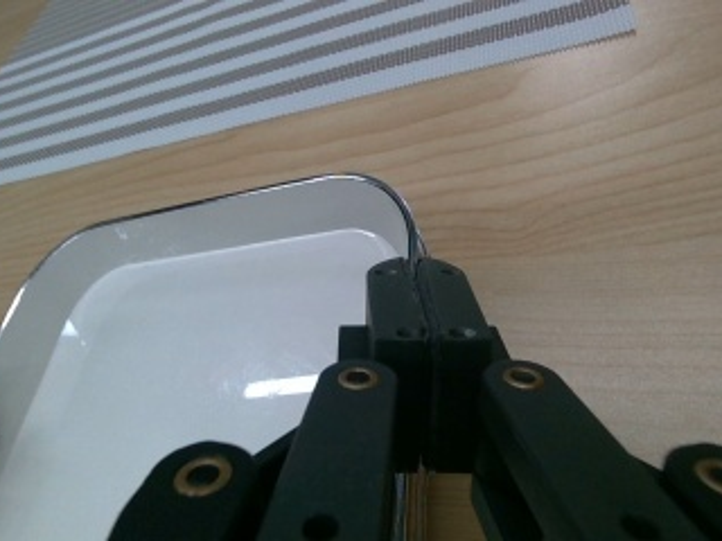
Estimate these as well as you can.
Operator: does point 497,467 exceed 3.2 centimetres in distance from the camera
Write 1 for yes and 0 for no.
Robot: 1
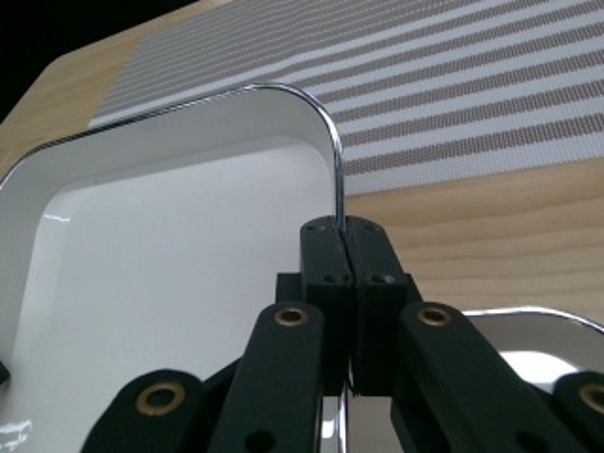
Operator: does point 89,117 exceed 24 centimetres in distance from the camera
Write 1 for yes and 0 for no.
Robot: 1
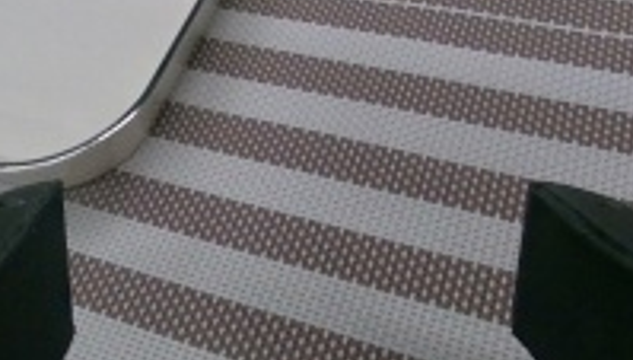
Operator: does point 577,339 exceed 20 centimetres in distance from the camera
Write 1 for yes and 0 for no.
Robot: 0
